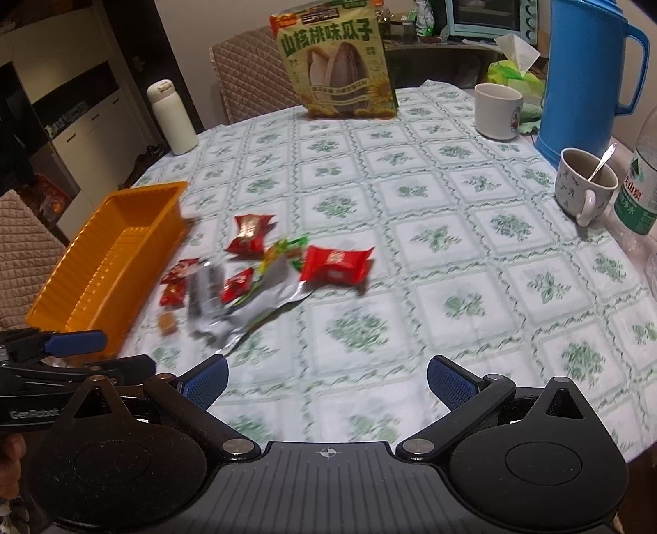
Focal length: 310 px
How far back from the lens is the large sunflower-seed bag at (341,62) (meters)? 0.436 meters
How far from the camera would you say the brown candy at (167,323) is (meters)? 0.302 meters
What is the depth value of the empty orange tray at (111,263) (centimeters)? 40.8 centimeters
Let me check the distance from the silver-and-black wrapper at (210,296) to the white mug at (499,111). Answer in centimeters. 49.1 centimeters
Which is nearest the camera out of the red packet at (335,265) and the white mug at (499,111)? The red packet
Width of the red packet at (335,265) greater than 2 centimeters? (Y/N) Y
